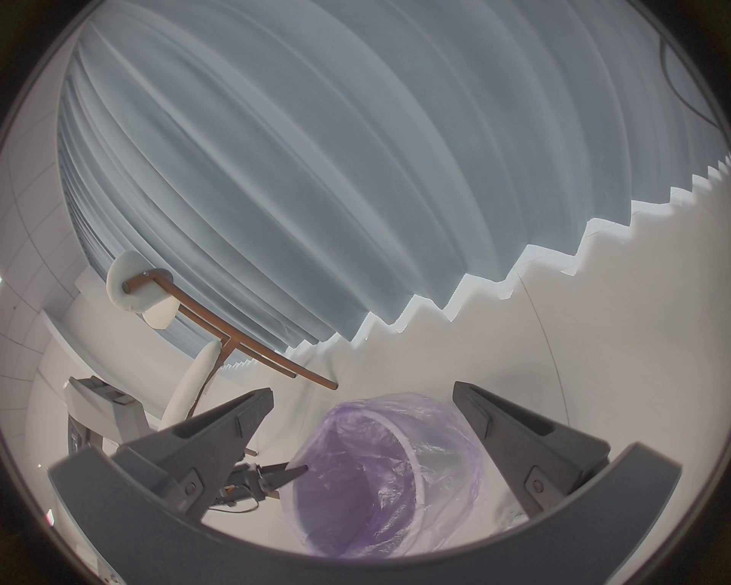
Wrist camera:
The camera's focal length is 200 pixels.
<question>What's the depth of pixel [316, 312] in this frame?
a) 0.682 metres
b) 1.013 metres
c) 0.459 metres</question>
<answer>a</answer>
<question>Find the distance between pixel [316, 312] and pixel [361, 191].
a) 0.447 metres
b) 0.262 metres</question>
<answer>a</answer>
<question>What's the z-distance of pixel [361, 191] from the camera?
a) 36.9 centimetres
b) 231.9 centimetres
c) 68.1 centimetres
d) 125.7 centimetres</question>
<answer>a</answer>
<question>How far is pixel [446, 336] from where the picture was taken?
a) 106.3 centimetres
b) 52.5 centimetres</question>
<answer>b</answer>
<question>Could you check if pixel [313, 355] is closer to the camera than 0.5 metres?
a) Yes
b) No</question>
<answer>b</answer>
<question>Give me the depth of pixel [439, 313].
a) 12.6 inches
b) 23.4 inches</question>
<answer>b</answer>
